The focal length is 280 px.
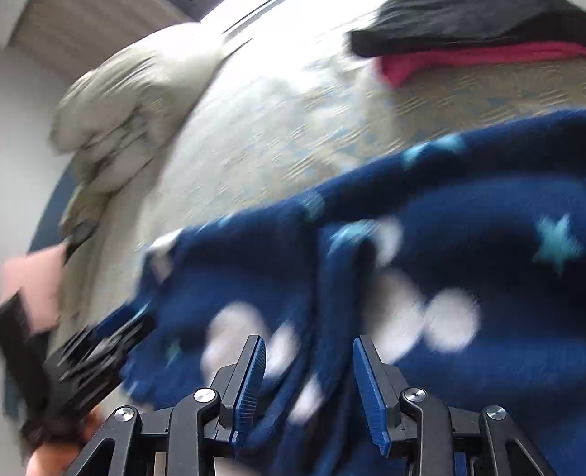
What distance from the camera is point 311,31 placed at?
0.467 metres

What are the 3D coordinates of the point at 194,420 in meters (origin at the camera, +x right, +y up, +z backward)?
(-0.028, -0.049, -0.062)

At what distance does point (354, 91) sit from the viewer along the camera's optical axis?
28.1cm

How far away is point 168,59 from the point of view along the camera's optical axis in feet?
2.116

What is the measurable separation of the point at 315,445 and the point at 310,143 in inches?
10.53

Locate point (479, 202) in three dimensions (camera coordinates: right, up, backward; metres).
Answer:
(0.093, 0.021, -0.118)

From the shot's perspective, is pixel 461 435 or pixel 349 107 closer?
pixel 461 435

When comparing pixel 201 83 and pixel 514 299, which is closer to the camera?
pixel 514 299

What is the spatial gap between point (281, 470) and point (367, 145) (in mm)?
253

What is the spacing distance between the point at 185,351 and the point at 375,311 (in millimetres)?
155

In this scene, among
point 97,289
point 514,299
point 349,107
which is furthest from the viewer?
point 97,289

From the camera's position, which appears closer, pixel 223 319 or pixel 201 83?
pixel 223 319

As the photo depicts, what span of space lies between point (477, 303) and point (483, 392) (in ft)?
0.142

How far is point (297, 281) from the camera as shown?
0.535 ft

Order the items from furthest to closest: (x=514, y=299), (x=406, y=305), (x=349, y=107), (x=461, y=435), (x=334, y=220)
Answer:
(x=349, y=107)
(x=334, y=220)
(x=406, y=305)
(x=514, y=299)
(x=461, y=435)

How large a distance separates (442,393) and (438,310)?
4.2cm

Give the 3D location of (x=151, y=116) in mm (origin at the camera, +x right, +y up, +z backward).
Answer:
(-379, 333, -634)

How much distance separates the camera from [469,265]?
11.7 centimetres

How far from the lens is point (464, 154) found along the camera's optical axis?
0.130 m

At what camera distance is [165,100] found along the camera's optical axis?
0.623 meters

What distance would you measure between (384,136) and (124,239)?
588 mm

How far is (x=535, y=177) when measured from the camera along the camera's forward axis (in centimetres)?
10.3

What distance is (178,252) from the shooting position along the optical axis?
23.4cm
